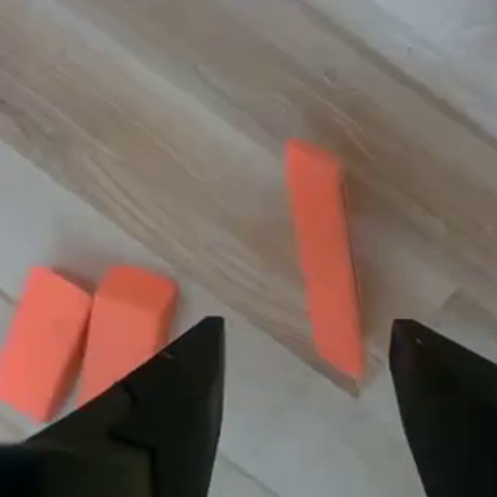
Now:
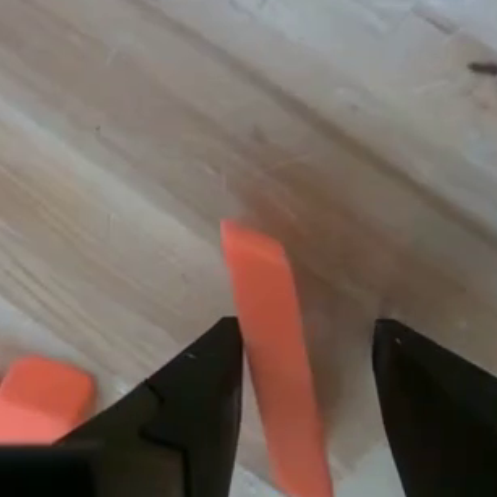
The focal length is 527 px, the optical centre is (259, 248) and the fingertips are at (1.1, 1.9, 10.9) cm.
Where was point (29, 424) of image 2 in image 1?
[123, 319]
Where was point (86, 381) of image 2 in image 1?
[170, 284]
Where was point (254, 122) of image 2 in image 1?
[325, 59]
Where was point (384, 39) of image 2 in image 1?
out of view
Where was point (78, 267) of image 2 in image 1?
[168, 185]
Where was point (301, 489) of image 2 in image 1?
[339, 367]
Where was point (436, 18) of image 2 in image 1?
out of view
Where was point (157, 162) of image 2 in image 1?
[241, 93]
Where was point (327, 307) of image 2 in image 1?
[375, 214]
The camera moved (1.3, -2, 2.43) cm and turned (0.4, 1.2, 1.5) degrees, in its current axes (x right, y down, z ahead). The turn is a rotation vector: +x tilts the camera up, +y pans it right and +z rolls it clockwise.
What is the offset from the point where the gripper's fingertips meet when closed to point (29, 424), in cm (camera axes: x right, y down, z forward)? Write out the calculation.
In image 1: (123, 319)
Lens distortion: small
With the camera's turn undone = (123, 319) rotated by (-0.4, -1.2, -1.5) degrees = (113, 327)
Shift in y = 327 - 424 = -97 px
Pixels from centre = 327 - 248 = 79 px
Depth = (focal length × move down - pixels from centre × move ahead) / shift = (527 × (-2) - 79 × 2.43) / (-97) = (-1054 - 191.97) / (-97) = -1245.97 / (-97) = 12.8 cm
Right of the camera = (x - centre x) × depth / focal length = (29 - 259) × 12.8 / 527 = -5.6 cm
Down from the camera = (y - centre y) × depth / focal length = (424 - 248) × 12.8 / 527 = 4.3 cm
Offset = (right, down, depth) - fingertips = (-5.6, 4.3, 12.8) - (1.1, 1.9, 10.9) = (-6.7, 2.4, 1.9) cm
Is that point where the fingertips would close? no
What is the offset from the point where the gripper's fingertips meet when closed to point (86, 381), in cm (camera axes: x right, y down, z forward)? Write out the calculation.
In image 1: (170, 284)
Lens distortion: small
With the camera's turn undone = (170, 284) rotated by (-0.4, -1.2, -1.5) degrees = (160, 290)
Shift in y = 290 - 381 = -91 px
Pixels from centre = 290 - 248 = 42 px
Depth = (focal length × move down - pixels from centre × move ahead) / shift = (527 × (-2) - 42 × 2.43) / (-91) = (-1054 - 102.06) / (-91) = -1156.06 / (-91) = 12.7 cm
Right of the camera = (x - centre x) × depth / focal length = (86 - 259) × 12.7 / 527 = -4.2 cm
Down from the camera = (y - centre y) × depth / focal length = (381 - 248) × 12.7 / 527 = 3.2 cm
Offset = (right, down, depth) - fingertips = (-4.2, 3.2, 12.7) - (1.1, 1.9, 10.9) = (-5.3, 1.3, 1.8) cm
Is that point where the fingertips would close? no
